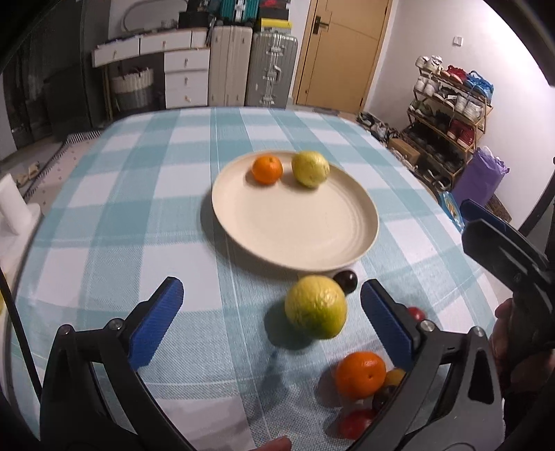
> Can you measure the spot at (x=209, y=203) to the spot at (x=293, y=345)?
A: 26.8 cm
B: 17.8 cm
B
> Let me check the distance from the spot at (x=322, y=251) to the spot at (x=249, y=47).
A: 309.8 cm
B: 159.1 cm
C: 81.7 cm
B
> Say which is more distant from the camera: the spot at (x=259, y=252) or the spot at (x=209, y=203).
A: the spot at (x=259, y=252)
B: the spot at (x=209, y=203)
B
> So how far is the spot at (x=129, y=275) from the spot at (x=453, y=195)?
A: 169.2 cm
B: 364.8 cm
A
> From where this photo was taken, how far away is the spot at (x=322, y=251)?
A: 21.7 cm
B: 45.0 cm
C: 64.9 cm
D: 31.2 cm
A
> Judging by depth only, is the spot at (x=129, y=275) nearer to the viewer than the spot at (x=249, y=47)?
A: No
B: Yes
B
